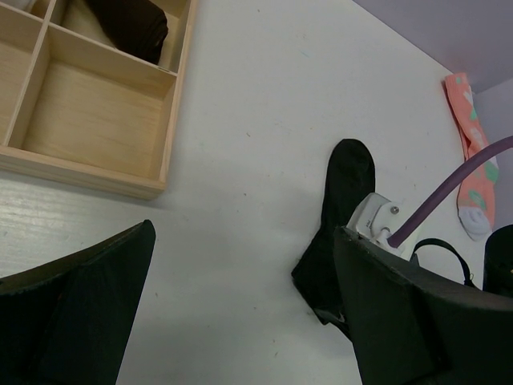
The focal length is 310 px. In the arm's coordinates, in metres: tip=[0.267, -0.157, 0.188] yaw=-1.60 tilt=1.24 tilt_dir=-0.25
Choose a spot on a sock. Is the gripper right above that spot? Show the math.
Sock: at (351, 176)
Going straight down, the gripper lands at: (146, 258)
Error right in the image ~ 0.266 m
Error up in the image ~ 0.131 m
Image right, in the arm's axes = (cos(yaw), sin(yaw)) = (cos(-1.60), sin(-1.60)) = (-0.029, -1.000)
Image up, in the arm's axes = (-sin(yaw), cos(yaw)) = (1.000, -0.029)
Move = error right * image right + error up * image up = 0.266 * (-0.029, -1.000) + 0.131 * (1.000, -0.029) = (0.123, -0.270) m
Goal = tip + move = (0.267, -0.157) + (0.123, -0.270) = (0.390, -0.427) m
Length of the move = sqrt(0.123**2 + (-0.270)**2) = 0.297 m
Lined up (within 0.02 m)? 0.297 >= 0.02, so no
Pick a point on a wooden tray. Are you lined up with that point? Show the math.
Wooden tray: at (90, 111)
Going straight down, the gripper lands at: (146, 258)
Error right in the image ~ -0.069 m
Error up in the image ~ 0.130 m
Image right, in the arm's axes = (cos(yaw), sin(yaw)) = (cos(-1.60), sin(-1.60)) = (-0.029, -1.000)
Image up, in the arm's axes = (-sin(yaw), cos(yaw)) = (1.000, -0.029)
Move = error right * image right + error up * image up = -0.069 * (-0.029, -1.000) + 0.130 * (1.000, -0.029) = (0.132, 0.065) m
Goal = tip + move = (0.267, -0.157) + (0.132, 0.065) = (0.399, -0.092) m
Length of the move = sqrt(0.132**2 + 0.065**2) = 0.147 m
Lined up (within 0.02 m)? 0.147 >= 0.02, so no
